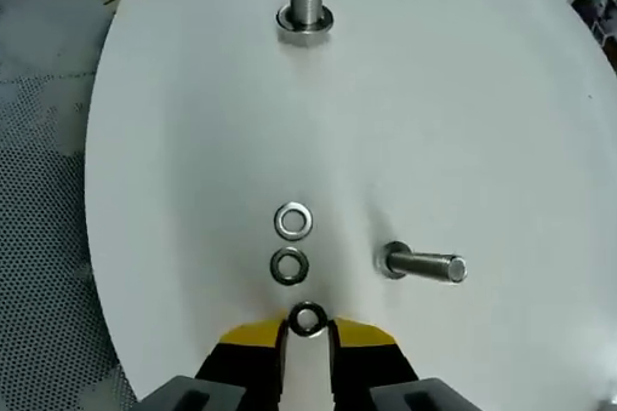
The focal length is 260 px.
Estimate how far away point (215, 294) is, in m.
0.127
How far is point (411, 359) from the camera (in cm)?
12.2
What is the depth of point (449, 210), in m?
0.133
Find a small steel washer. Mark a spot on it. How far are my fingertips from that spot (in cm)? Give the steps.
Where the fingertips would meet: pixel (319, 313), depth ≈ 12.8 cm
Small steel washer: pixel (292, 207), depth ≈ 13.3 cm
Forward = object depth - fingertip depth = 13.3 - 12.8 = 0.5 cm
Right of the fingertips ≈ -1.4 cm
Down from the fingertips ≈ -5.6 cm
Straight-line distance = sqrt(forward^2 + right^2 + down^2) = sqrt(0.5^2 + (-1.4)^2 + (-5.6)^2) = 5.8 cm
